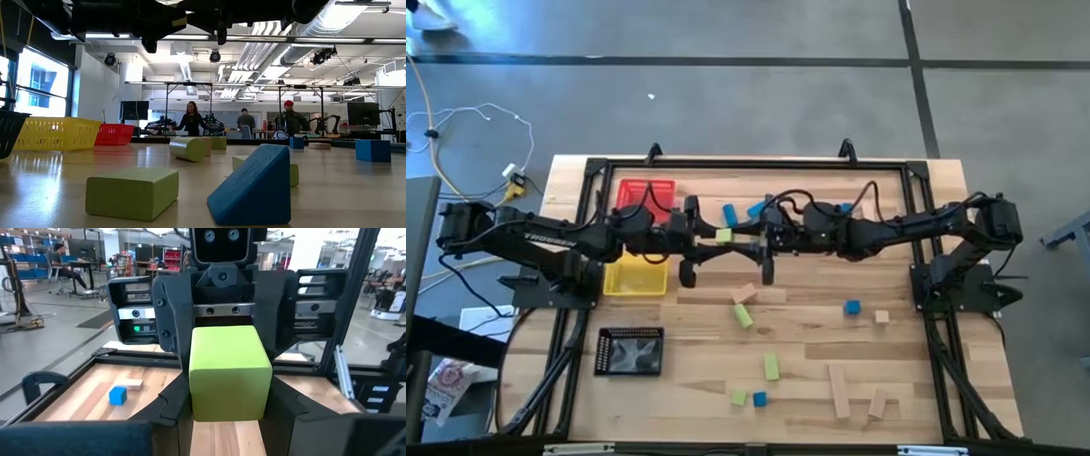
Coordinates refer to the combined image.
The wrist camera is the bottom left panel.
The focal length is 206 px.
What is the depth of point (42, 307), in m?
4.389
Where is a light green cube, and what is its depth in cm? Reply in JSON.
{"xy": [229, 373], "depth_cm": 7.1}
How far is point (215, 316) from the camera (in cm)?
16.3
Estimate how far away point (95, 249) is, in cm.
460.2
